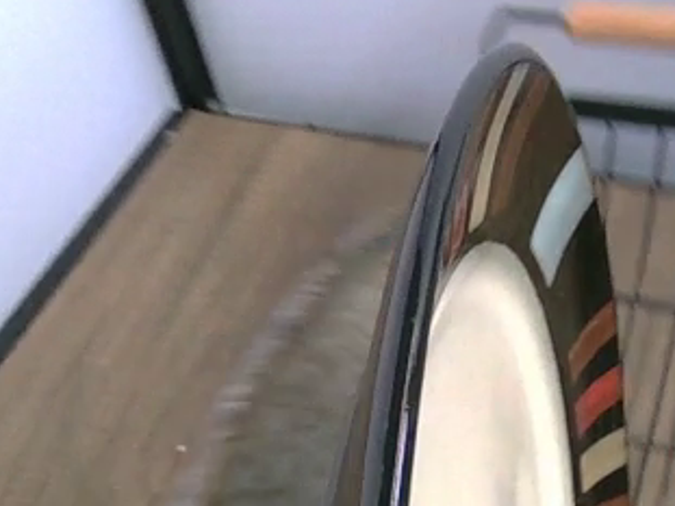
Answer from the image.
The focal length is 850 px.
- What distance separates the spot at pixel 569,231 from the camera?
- 209 millimeters
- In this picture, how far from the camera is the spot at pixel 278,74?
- 779 millimeters
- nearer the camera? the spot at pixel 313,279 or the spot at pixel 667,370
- the spot at pixel 667,370
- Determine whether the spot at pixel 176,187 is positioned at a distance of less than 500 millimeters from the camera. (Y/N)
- N
